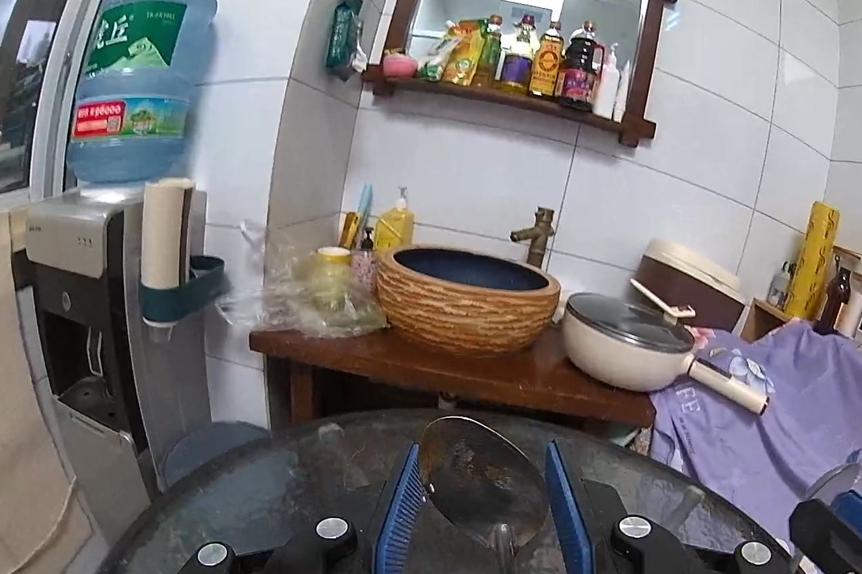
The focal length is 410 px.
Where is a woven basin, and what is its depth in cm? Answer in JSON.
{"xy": [462, 302], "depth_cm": 70.4}
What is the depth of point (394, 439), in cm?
51.8
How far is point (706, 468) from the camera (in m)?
0.678
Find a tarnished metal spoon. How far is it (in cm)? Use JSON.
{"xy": [481, 481], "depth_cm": 12.7}
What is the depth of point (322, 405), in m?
0.821
